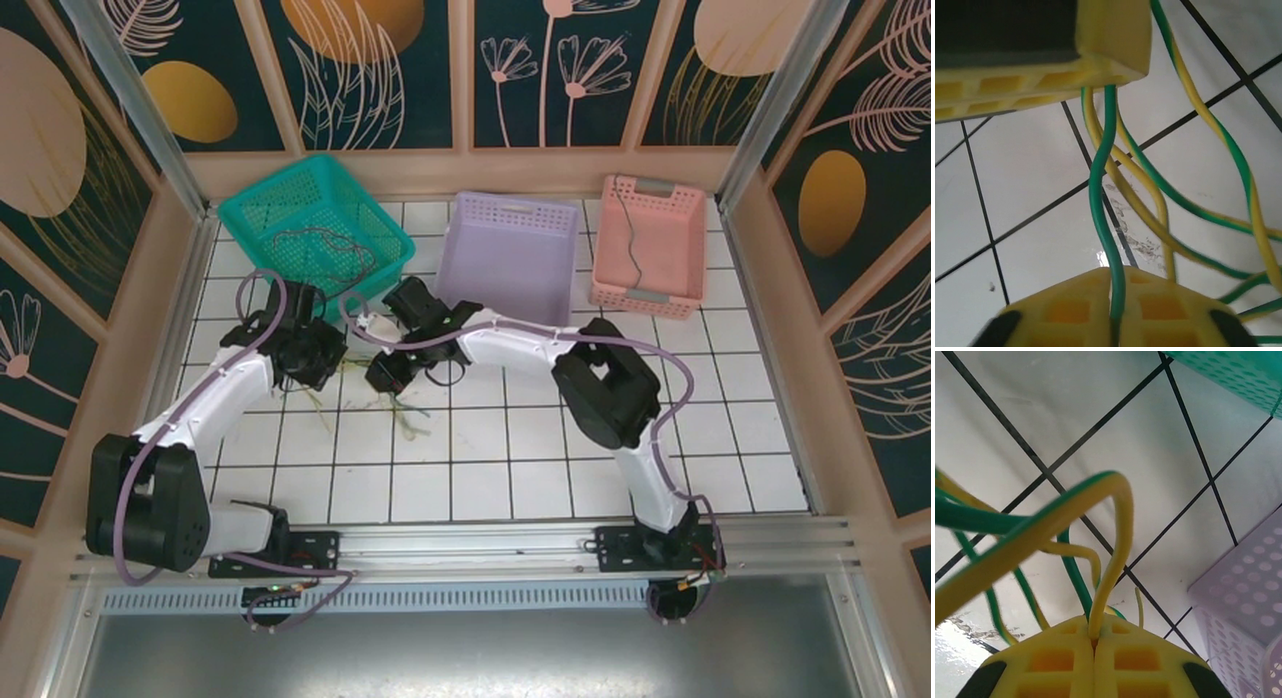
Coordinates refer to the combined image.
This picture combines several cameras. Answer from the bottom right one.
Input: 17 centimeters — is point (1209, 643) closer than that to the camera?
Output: no
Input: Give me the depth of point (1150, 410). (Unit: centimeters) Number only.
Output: 18.2
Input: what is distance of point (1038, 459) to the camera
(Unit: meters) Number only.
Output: 0.153
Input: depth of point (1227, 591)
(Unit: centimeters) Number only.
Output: 24.5
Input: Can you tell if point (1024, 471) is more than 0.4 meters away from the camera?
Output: no
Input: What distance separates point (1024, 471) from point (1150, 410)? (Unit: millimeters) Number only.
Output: 89
